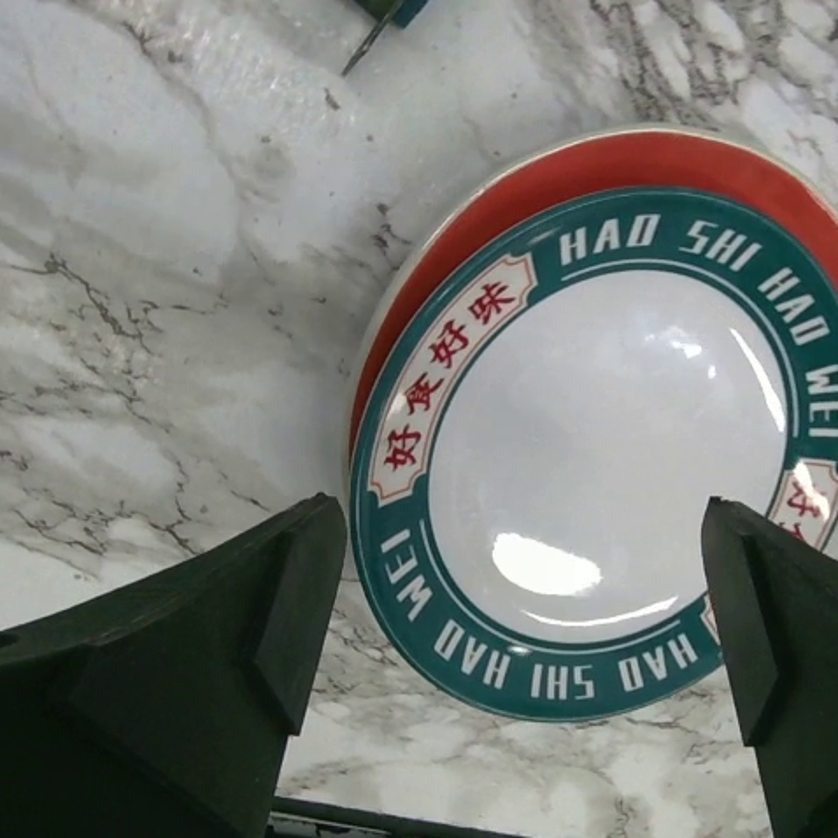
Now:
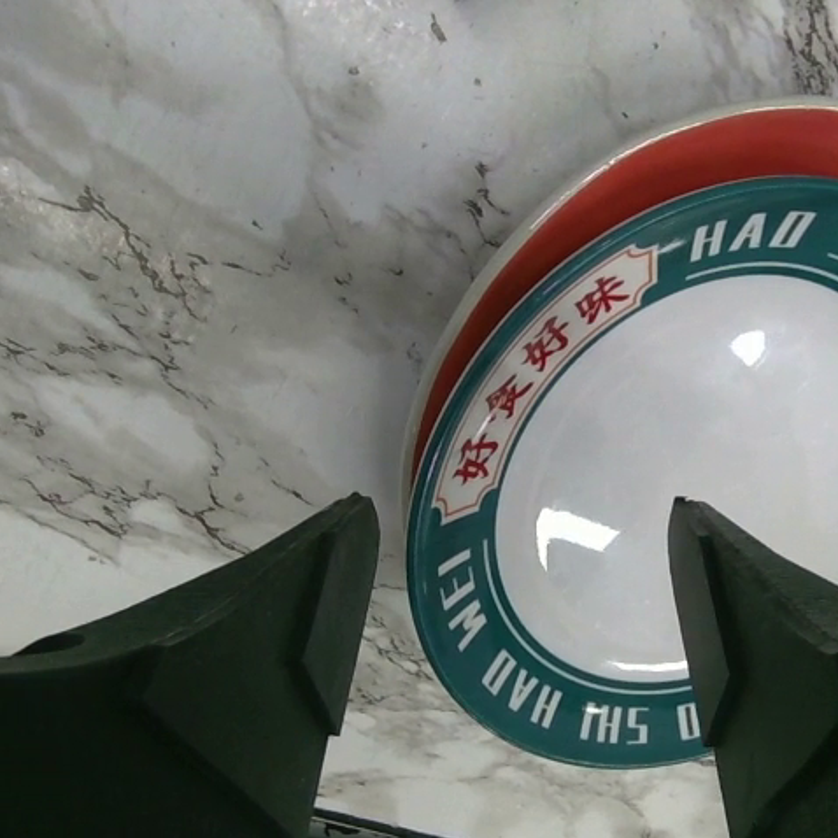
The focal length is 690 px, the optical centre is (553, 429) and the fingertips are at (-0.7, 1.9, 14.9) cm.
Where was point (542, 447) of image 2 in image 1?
[461, 434]
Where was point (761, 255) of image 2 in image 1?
[622, 254]
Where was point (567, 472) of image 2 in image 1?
[486, 454]
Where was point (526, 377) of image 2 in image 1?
[437, 374]
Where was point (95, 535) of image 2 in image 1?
[78, 555]
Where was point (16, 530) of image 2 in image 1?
[8, 556]
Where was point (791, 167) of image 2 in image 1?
[635, 179]
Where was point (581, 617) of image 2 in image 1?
[518, 585]
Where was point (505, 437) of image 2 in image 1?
[426, 427]
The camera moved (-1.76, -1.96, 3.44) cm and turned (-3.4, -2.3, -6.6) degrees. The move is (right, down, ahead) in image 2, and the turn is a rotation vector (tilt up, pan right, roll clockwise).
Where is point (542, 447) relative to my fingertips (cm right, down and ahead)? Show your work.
In image 1: (461, 434)
Lens distortion: small
Without the rotation = (461, 434) rotated by (3.4, 2.3, 6.6) degrees = (491, 384)
Disparity in y = 384 - 447 = -63 px
Pixels from centre = 384 - 429 = -45 px
Depth = (focal length × move down - pixels from centre × move ahead) / disparity = (690 × (-1.96) - (-45) × 3.44) / (-63) = (-1352.4 - (-154.8)) / (-63) = -1197.6 / (-63) = 19.0 cm
Right of the camera = (x - centre x) × depth / focal length = (542 - 553) × 19.0 / 690 = -0.3 cm
Down from the camera = (y - centre y) × depth / focal length = (447 - 429) × 19.0 / 690 = 0.5 cm
Offset = (right, down, depth) - fingertips = (-0.3, 0.5, 19.0) - (-0.7, 1.9, 14.9) = (0.4, -1.4, 4.1) cm
Between the fingers? no
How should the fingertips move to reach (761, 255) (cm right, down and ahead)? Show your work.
In image 1: (622, 254)
Lens distortion: small
Without the rotation = (622, 254) rotated by (3.4, 2.3, 6.6) degrees = (674, 220)
Disparity in x = 674 - 761 = -87 px
Pixels from centre = 674 - 553 = 121 px
Depth = (focal length × move right - pixels from centre × move ahead) / disparity = (690 × (-1.76) - 121 × 3.44) / (-87) = (-1214.4 - 416.24) / (-87) = -1630.64 / (-87) = 18.7 cm
Right of the camera = (x - centre x) × depth / focal length = (761 - 553) × 18.7 / 690 = 5.6 cm
Down from the camera = (y - centre y) × depth / focal length = (255 - 429) × 18.7 / 690 = -4.7 cm
Offset = (right, down, depth) - fingertips = (5.6, -4.7, 18.7) - (-0.7, 1.9, 14.9) = (6.3, -6.6, 3.8) cm
Between the fingers? no
